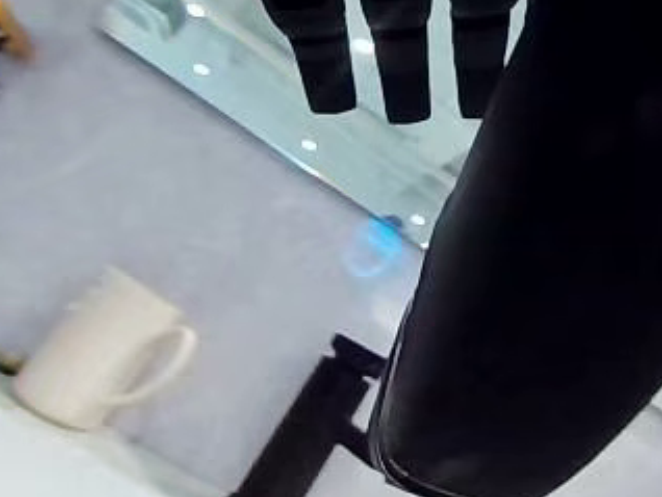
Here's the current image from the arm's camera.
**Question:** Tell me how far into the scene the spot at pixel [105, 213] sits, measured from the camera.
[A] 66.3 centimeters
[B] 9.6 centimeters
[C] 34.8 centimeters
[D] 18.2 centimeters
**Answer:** A

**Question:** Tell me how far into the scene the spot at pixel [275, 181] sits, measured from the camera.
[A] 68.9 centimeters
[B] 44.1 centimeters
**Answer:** A

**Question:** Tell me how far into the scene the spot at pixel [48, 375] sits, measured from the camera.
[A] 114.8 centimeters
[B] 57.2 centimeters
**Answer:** B

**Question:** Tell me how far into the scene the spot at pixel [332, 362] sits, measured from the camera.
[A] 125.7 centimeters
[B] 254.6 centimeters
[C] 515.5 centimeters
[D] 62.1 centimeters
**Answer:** D

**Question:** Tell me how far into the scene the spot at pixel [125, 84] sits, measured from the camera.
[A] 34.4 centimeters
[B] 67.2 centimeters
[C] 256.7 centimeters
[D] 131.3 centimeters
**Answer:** B

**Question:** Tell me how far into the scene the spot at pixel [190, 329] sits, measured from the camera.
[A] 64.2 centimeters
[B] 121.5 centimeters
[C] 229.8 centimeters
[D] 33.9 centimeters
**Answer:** A

